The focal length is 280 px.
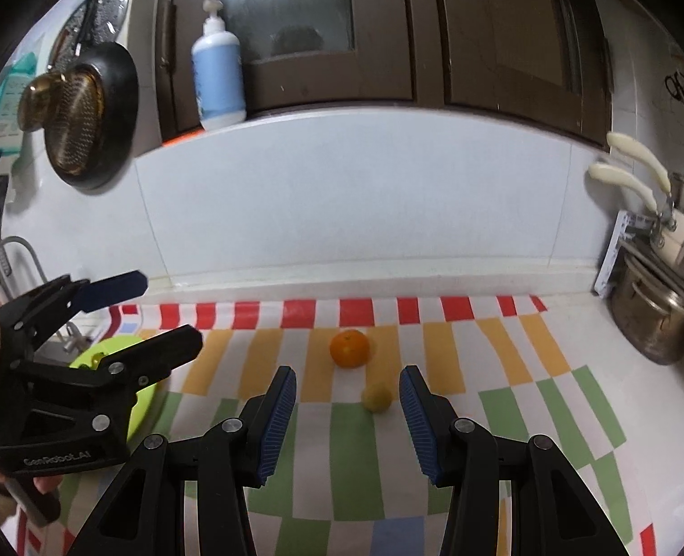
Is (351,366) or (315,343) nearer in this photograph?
(351,366)

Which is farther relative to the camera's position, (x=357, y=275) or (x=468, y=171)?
(x=357, y=275)

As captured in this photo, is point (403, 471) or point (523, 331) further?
point (523, 331)

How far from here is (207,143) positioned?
272 mm

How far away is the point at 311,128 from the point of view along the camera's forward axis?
271 millimetres

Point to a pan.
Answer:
(89, 123)

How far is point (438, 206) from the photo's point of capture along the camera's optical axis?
0.32 meters

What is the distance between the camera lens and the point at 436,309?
347mm

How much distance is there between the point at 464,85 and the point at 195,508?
1.836 feet

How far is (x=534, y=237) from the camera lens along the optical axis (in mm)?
332

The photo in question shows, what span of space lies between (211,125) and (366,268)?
27.2cm

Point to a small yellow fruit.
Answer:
(376, 397)

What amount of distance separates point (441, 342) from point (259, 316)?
0.23 meters

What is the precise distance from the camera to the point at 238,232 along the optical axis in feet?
1.10

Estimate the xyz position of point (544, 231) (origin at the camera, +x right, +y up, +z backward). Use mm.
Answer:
(296, 74, -326)

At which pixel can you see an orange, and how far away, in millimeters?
[349,348], 273 millimeters

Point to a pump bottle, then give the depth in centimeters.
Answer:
(218,78), 23.9 centimeters

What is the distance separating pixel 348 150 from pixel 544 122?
12.78 inches

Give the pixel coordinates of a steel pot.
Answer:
[654,317]

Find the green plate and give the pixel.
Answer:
(143, 396)

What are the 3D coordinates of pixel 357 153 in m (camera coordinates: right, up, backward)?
(0.017, 0.138, -0.286)

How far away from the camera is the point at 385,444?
0.20m

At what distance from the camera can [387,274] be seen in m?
0.35
